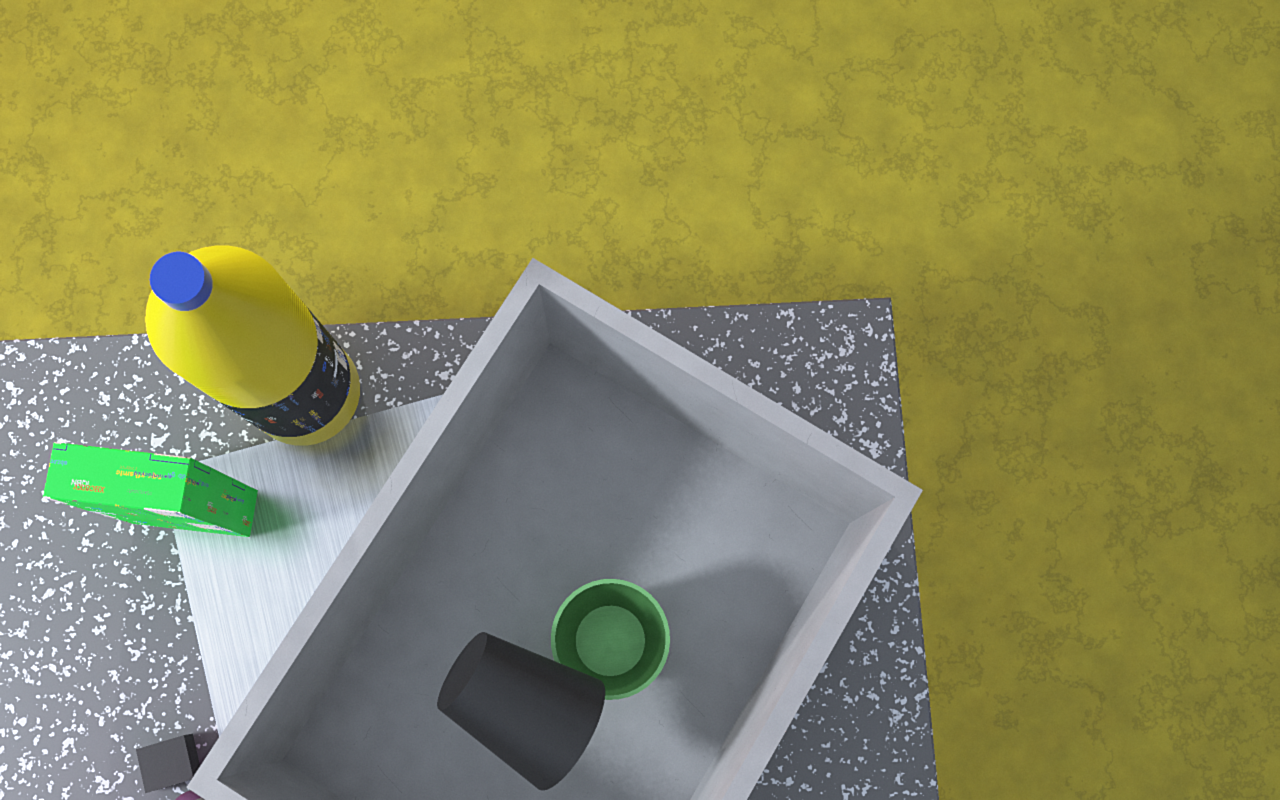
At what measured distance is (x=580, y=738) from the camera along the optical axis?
2.773 ft

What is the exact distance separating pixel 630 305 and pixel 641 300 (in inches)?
0.68

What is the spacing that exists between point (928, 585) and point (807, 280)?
458mm

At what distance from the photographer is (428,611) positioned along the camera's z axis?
1.00 m

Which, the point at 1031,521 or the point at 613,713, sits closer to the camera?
the point at 613,713

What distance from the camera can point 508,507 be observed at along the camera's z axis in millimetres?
1022

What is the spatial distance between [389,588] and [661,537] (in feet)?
0.69

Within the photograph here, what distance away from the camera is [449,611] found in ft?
3.30

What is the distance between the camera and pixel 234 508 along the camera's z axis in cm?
96.7

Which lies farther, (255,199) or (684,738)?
(255,199)

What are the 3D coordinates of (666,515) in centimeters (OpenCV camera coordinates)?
(2.0, 8.9, 102.4)

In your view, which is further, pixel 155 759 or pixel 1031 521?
pixel 1031 521

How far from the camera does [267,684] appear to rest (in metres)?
0.83

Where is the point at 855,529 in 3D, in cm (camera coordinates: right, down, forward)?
(15.7, 9.4, 96.6)

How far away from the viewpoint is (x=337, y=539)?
1.02m

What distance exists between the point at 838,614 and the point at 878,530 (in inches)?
2.38

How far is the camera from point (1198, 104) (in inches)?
76.84
